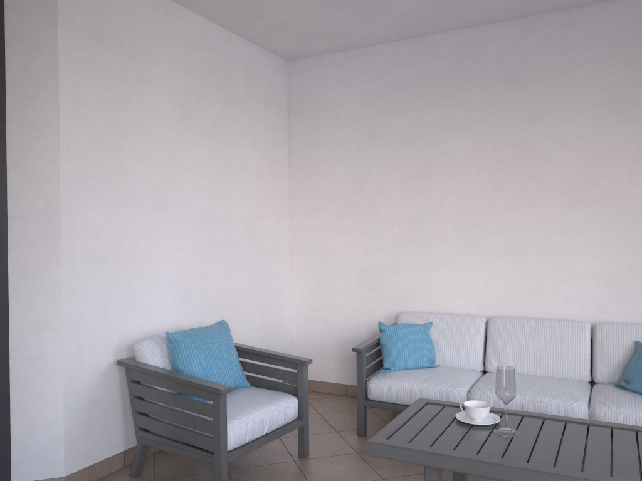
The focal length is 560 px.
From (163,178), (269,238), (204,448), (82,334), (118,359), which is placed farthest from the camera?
(269,238)

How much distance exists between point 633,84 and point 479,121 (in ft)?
3.32

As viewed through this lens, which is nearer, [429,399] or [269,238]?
[429,399]

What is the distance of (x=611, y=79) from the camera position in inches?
147

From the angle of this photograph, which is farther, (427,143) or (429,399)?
(427,143)

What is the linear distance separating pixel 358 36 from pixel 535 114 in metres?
1.45

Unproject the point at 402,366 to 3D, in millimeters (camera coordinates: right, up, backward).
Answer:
(559, -869, -3826)

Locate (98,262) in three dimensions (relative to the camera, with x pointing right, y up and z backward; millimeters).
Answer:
(-1245, -124, -3105)

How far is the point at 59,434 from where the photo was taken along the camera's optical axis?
2.90 m

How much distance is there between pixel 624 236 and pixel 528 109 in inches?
43.0

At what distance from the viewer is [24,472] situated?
2851 millimetres

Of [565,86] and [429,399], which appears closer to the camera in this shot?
[429,399]

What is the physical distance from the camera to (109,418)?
10.4ft

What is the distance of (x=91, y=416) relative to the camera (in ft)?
10.0

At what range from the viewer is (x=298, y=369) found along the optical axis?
337 centimetres

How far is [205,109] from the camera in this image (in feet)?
12.9

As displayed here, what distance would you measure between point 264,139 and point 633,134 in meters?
2.69

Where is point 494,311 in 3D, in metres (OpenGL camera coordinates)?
(1.28, -0.52, -4.10)

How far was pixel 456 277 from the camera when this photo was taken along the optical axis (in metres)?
4.23

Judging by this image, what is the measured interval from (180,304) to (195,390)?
960 mm

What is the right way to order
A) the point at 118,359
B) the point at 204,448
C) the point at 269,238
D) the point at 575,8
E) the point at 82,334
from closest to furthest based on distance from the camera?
the point at 204,448 < the point at 82,334 < the point at 118,359 < the point at 575,8 < the point at 269,238

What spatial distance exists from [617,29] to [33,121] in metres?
3.65

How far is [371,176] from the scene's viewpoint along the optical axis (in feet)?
14.9
